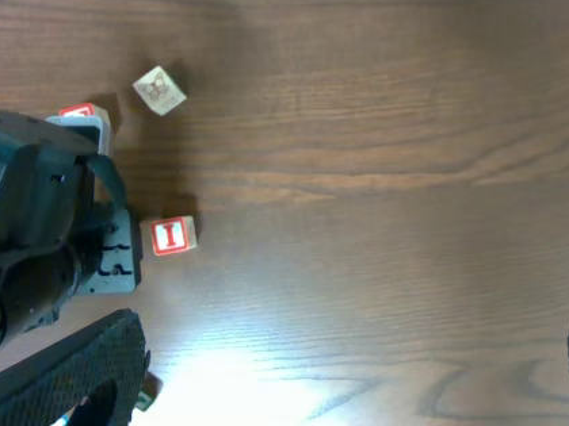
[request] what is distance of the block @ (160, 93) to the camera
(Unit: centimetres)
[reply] Around 40.0 centimetres
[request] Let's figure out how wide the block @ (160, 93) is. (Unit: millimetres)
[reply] Around 32 millimetres
